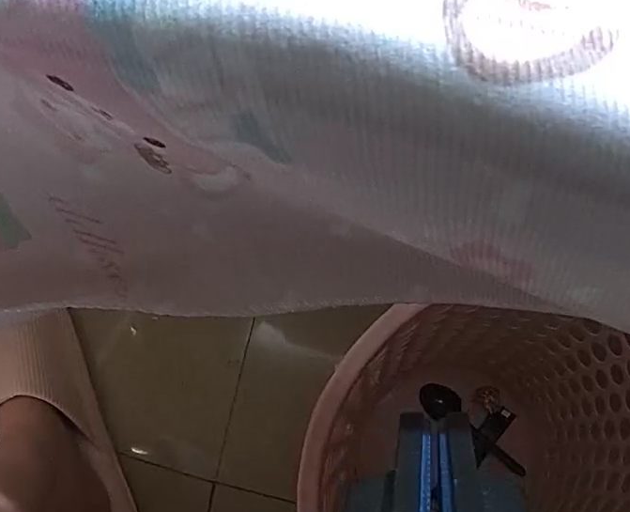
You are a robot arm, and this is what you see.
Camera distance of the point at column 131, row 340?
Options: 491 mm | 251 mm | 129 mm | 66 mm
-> 491 mm
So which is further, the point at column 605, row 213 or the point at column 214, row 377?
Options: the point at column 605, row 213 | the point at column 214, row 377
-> the point at column 214, row 377
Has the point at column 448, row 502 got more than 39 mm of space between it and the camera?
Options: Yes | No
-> Yes
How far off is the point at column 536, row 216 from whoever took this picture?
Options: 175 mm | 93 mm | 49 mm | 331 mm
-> 93 mm
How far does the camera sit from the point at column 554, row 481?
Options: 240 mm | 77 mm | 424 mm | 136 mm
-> 424 mm
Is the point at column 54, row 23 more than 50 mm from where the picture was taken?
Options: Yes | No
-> Yes
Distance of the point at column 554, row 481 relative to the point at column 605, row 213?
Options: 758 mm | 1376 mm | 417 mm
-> 417 mm
